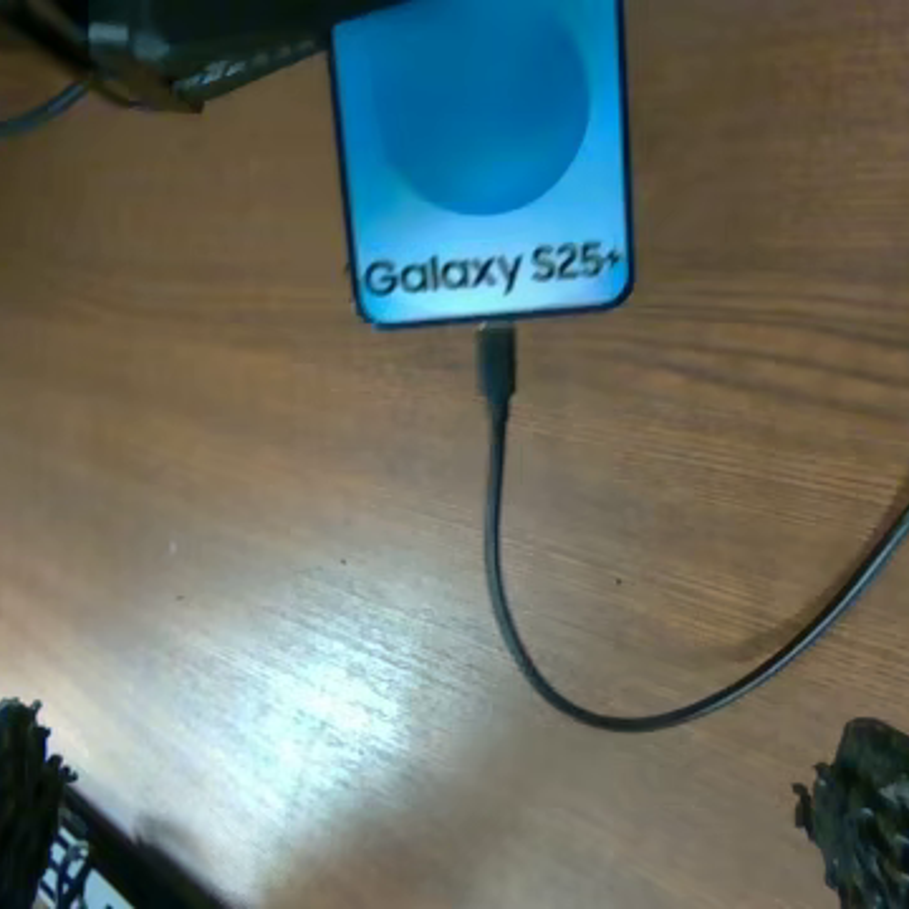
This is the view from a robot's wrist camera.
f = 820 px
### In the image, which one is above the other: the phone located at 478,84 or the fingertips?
The phone located at 478,84.

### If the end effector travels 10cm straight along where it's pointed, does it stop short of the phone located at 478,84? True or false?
True.

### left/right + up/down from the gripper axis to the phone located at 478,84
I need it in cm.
Right: 0.7cm; up: 7.0cm.

